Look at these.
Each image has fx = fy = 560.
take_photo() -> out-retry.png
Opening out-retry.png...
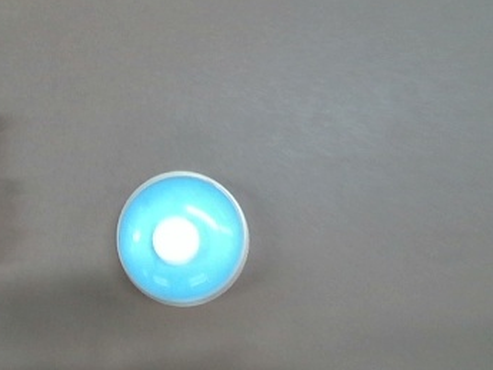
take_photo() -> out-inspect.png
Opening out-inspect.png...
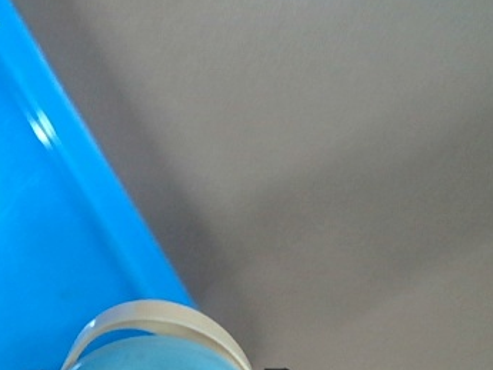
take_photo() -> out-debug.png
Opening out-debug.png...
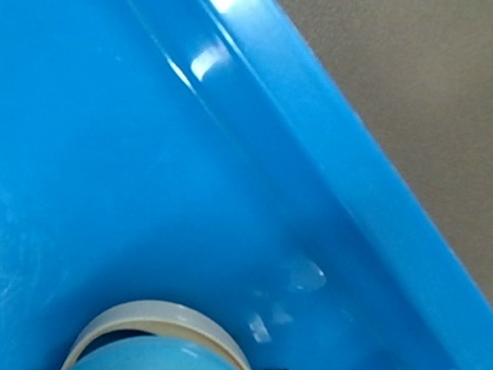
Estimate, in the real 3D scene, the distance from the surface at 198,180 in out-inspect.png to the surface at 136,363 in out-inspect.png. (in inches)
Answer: 5.3 in
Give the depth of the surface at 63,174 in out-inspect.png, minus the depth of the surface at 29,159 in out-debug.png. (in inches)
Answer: 3.7 in
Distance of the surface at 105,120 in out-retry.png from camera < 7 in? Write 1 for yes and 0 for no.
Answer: 0
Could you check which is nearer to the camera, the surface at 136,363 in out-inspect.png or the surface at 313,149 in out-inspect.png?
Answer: the surface at 136,363 in out-inspect.png
